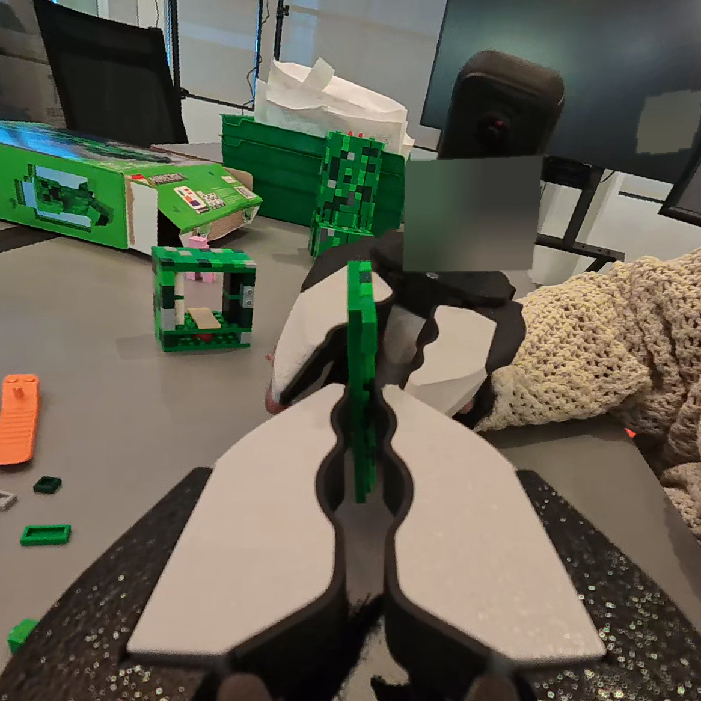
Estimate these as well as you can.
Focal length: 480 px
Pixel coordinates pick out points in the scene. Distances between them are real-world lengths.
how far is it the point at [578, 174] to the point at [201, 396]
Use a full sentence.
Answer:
The direct distance between the point at [578, 174] and the point at [201, 396] works out to 317.0 centimetres.
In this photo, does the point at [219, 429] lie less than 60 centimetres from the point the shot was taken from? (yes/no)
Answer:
Yes.
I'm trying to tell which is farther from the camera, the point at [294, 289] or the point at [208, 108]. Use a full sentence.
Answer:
Of the point at [294, 289] and the point at [208, 108], the one with the larger depth is the point at [208, 108].
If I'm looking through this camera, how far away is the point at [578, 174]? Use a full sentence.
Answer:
From the viewpoint of this photo, the point at [578, 174] is 295.7 centimetres away.
